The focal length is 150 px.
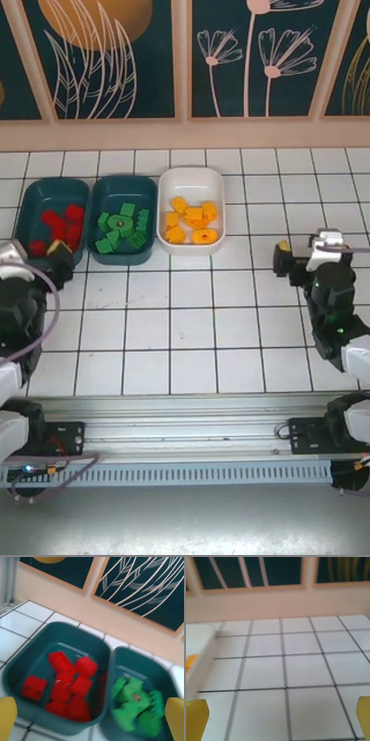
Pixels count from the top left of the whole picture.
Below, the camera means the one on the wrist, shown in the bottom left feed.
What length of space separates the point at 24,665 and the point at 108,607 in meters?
0.343

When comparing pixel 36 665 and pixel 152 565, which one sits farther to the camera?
pixel 152 565

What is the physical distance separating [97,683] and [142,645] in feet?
1.024

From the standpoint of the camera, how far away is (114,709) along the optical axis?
272 millimetres

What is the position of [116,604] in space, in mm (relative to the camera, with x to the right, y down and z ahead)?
(82, -148, 504)

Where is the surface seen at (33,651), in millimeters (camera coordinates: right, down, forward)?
(-116, 6, 298)

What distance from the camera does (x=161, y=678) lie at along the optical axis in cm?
40.3

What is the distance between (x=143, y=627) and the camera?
0.536m

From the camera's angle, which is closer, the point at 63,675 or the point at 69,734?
the point at 69,734

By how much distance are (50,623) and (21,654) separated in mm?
125

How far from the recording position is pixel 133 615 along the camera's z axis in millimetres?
516

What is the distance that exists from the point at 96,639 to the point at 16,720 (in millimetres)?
245

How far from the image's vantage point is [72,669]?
1.062 ft

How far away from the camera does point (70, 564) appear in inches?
18.00

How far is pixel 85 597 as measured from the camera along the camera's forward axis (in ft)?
1.655

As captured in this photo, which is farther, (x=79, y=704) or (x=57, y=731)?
(x=79, y=704)

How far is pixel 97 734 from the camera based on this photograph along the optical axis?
0.857 ft

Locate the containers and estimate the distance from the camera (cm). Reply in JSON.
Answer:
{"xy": [77, 634], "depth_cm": 39.0}
